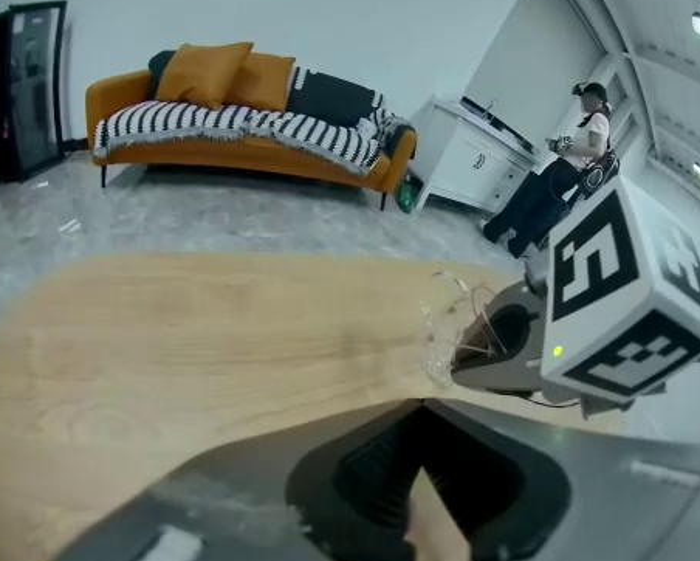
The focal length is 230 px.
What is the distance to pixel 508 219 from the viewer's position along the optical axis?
1.424 m

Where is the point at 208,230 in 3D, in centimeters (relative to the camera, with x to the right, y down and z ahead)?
(-63.6, -21.6, 100.8)

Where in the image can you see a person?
[562,180]

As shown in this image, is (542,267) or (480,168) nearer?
(542,267)

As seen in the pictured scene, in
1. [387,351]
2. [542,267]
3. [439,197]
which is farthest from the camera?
[439,197]

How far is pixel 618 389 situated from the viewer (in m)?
0.057

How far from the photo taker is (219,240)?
980 millimetres

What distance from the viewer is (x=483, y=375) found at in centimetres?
14.7

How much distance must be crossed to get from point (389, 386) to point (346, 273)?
164mm

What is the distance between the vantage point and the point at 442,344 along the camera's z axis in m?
0.285

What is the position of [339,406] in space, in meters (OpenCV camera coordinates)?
(-0.013, 0.116, 0.207)

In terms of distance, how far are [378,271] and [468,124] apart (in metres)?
1.506

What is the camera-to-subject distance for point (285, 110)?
1.322m

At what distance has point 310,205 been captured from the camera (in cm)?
132.0

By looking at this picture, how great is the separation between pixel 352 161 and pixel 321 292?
1.051 m

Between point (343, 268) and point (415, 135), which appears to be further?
point (415, 135)

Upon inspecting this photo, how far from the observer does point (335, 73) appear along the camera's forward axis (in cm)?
126.4

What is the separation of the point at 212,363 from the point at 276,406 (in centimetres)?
7.0
